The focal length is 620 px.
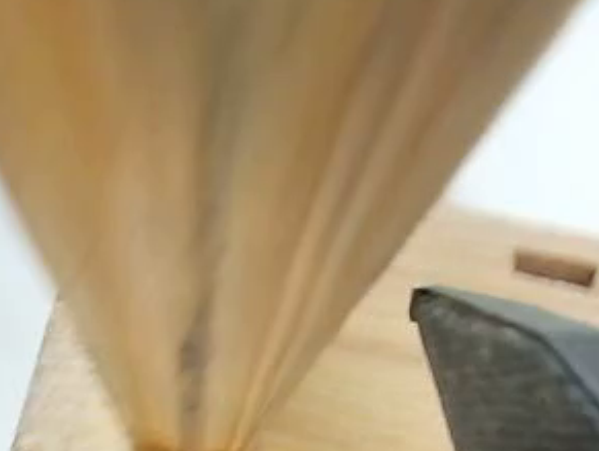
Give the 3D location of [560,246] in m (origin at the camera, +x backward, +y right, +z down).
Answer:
(-0.261, 0.099, 0.009)

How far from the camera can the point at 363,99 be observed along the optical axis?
0.229 ft

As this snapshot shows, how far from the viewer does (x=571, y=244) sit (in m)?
0.263

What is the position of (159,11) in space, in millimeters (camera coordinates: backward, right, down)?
(-54, -12, -18)

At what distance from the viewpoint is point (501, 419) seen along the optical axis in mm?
79

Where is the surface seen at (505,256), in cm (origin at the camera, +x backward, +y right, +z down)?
(-25.0, 7.6, 1.2)

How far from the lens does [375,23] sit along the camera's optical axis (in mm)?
62

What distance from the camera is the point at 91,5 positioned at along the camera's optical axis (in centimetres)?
5.4

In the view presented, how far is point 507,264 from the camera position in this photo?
24.8 centimetres

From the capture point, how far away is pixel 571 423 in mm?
67

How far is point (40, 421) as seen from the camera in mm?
162

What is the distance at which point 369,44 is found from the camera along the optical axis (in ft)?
0.210
